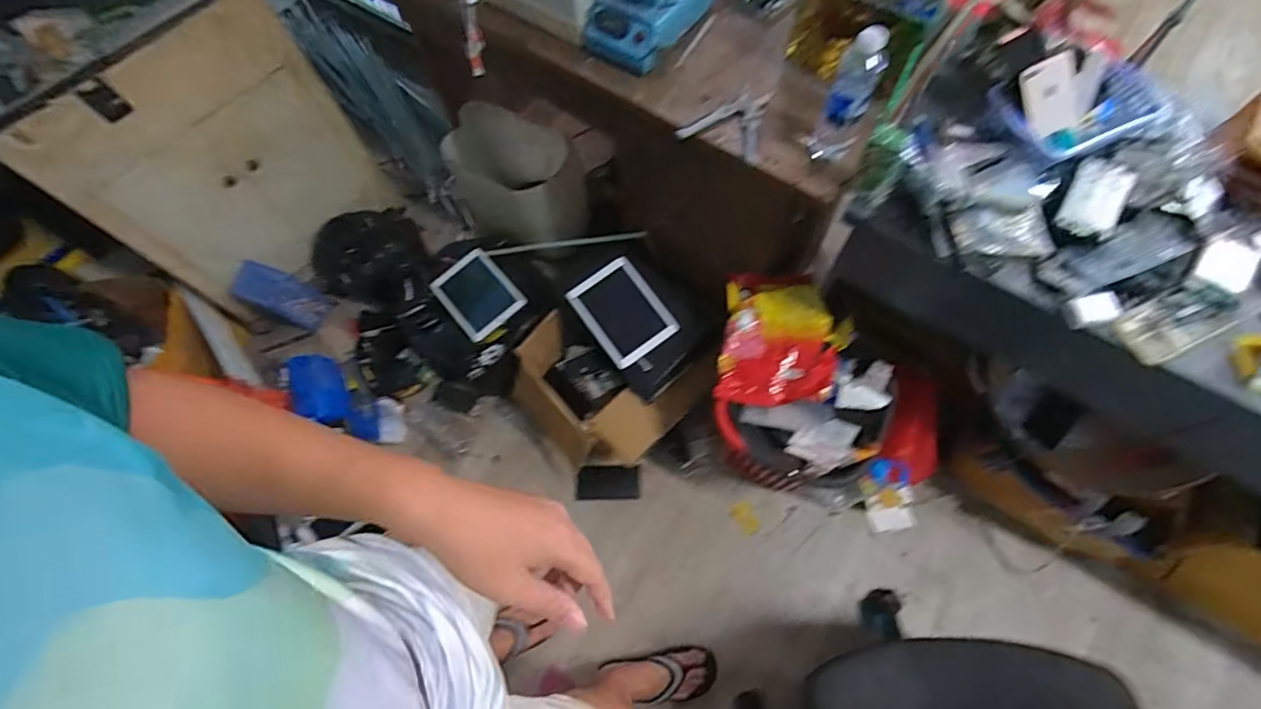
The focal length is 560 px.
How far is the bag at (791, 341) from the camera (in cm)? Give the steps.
Edge pixels: (722, 341), (850, 341)
True size ≈ 26.4 cm
Size in the image = 850 - 722 = 128 px
Distance = focal length × true size / size in the image = 560 × 26.4 / 128 = 115.5 cm
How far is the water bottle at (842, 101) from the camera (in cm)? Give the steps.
Edge pixels: (880, 24), (821, 160)
True size ≈ 21.7 cm
Size in the image = √((880 - 821)² + (160 - 24)²) = 148 px
Distance = focal length × true size / size in the image = 560 × 21.7 / 148 = 82.1 cm
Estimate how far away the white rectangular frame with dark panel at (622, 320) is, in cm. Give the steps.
Edge pixels: (594, 272), (651, 351)
True size ≈ 23.3 cm
Size in the image = √((651 - 594)² + (351 - 272)²) = 97 px
Distance = focal length × true size / size in the image = 560 × 23.3 / 97 = 134.5 cm
